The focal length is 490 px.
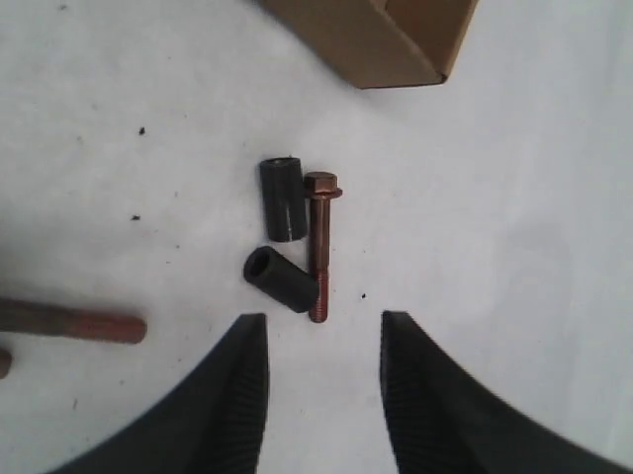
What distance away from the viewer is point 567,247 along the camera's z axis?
0.43m

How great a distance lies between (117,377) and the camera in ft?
0.59

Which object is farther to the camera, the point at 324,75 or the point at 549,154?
the point at 549,154

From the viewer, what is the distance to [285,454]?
243mm

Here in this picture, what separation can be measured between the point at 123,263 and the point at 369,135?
133 millimetres

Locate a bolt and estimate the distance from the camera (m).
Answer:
(318,248), 0.227 m

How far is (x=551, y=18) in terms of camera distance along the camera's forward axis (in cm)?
35.0

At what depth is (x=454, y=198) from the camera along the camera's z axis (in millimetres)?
306

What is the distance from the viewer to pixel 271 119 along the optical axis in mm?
208

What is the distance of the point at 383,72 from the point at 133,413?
166mm

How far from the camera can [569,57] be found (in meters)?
0.38

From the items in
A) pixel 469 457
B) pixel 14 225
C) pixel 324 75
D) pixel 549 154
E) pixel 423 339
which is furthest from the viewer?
pixel 549 154

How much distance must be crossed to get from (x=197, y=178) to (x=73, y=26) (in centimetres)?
6.4

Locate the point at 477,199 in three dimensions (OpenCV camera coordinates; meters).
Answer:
(0.105, -0.010, 0.323)

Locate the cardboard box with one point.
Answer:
(396, 40)

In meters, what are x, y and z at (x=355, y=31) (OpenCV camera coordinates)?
(0.014, -0.068, 0.180)

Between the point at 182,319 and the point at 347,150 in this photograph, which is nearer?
the point at 182,319

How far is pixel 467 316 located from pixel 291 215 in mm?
185

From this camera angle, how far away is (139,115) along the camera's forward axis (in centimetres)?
17.2
